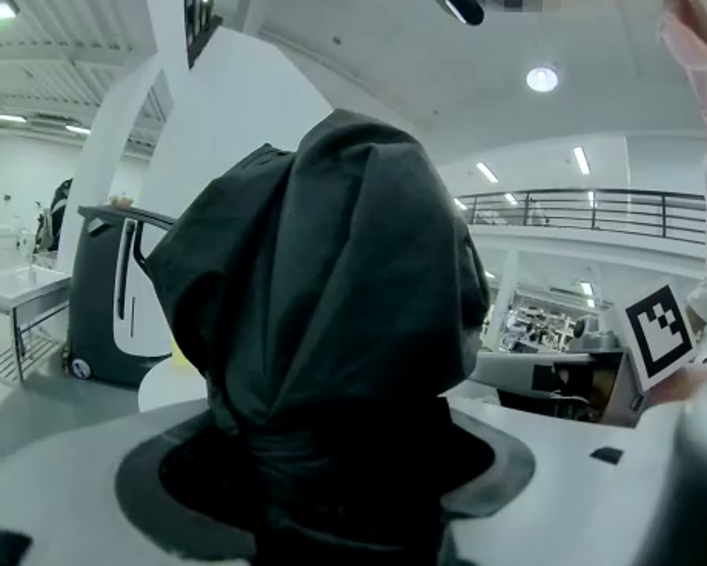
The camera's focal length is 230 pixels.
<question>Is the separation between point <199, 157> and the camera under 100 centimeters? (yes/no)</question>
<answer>No</answer>
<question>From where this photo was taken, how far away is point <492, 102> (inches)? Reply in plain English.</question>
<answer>In this image, the depth of point <492, 102> is roughly 161.7 inches.</answer>
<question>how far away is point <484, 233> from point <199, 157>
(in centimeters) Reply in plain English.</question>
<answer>In the real scene, point <199, 157> and point <484, 233> are separated by 526.2 centimeters, point to point.</answer>
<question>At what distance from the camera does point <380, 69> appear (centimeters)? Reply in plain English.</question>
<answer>From the lens, point <380, 69> is about 436.1 centimeters away.</answer>
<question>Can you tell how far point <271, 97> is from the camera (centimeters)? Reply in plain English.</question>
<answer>The camera is separated from point <271, 97> by 221.9 centimeters.</answer>
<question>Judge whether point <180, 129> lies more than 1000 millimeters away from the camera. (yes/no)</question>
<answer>Yes</answer>
